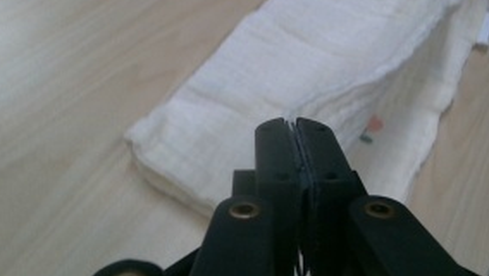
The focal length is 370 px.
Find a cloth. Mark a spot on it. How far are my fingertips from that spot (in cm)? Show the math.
Where the fingertips would meet: at (288, 147), depth ≈ 11.2 cm
Cloth: at (334, 59), depth ≈ 23.3 cm
Forward = object depth - fingertip depth = 23.3 - 11.2 = 12.1 cm
Right of the fingertips ≈ 4.0 cm
Down from the fingertips ≈ -4.8 cm
Distance = sqrt(forward^2 + right^2 + down^2) = sqrt(12.1^2 + 4.0^2 + (-4.8)^2) = 13.6 cm
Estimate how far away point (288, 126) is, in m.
0.120
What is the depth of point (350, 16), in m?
0.255
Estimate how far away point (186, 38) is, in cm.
24.8
